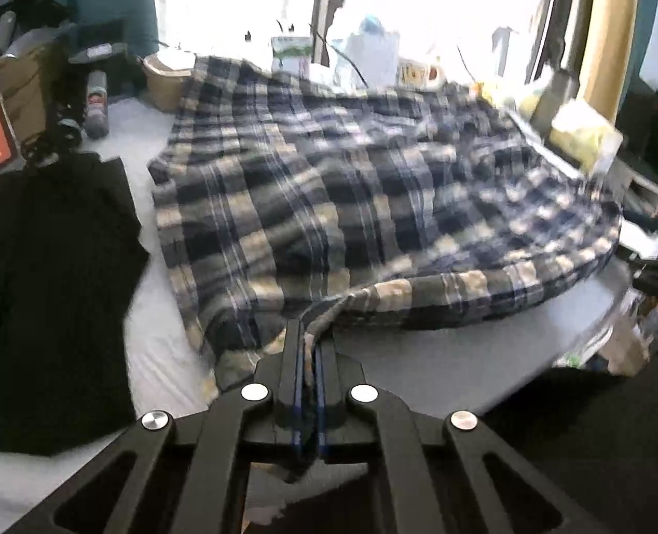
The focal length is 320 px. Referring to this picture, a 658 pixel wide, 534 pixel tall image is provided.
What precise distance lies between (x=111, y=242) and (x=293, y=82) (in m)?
0.364

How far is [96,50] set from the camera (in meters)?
0.259

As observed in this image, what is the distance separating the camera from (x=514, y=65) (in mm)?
1440

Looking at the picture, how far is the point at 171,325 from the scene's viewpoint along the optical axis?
162mm

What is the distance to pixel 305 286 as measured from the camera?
0.590 ft

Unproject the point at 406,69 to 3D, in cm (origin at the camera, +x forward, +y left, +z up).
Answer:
(51.2, -15.5, 37.3)

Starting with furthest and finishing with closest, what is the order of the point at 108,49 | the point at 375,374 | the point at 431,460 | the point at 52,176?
the point at 108,49 → the point at 52,176 → the point at 375,374 → the point at 431,460

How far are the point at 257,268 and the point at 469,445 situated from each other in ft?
0.475

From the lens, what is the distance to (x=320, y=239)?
0.188m

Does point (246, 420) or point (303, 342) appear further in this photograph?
point (303, 342)

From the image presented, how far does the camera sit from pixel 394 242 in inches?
8.37

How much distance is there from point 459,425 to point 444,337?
0.129 m

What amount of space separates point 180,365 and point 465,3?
8.212 ft

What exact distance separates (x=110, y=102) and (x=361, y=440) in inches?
21.74

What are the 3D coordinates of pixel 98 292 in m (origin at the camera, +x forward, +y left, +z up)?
(0.153, 0.136, -0.017)

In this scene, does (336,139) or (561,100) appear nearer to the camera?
(336,139)

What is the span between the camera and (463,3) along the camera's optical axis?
148.5 centimetres

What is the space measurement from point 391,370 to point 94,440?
0.161m

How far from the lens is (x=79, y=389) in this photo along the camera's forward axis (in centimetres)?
11.5

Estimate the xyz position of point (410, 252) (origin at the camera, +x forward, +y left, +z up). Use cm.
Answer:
(21.6, -5.7, 1.0)

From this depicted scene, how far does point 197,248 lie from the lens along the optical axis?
0.610 ft

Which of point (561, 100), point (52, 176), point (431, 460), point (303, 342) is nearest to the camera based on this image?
point (431, 460)

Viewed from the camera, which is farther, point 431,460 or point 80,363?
point 80,363
